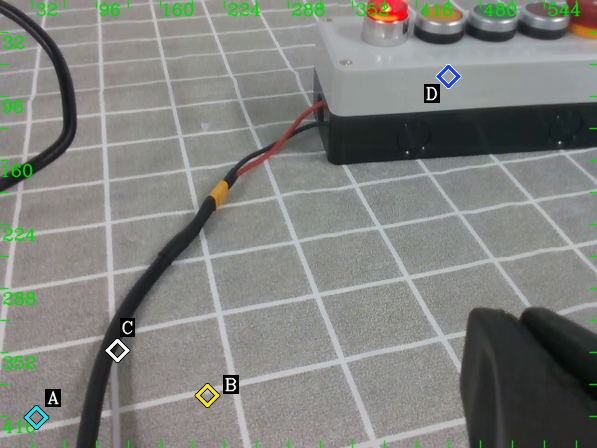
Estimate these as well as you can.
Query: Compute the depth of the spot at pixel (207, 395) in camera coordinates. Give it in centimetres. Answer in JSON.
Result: {"value_cm": 24.0}
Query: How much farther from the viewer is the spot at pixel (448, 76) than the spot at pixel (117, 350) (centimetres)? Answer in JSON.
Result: {"value_cm": 7.1}
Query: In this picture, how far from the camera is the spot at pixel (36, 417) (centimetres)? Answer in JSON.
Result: {"value_cm": 23.2}
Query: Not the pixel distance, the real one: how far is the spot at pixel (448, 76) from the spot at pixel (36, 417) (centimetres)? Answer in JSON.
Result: {"value_cm": 27.1}
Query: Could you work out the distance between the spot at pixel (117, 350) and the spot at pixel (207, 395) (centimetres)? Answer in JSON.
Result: {"value_cm": 4.8}
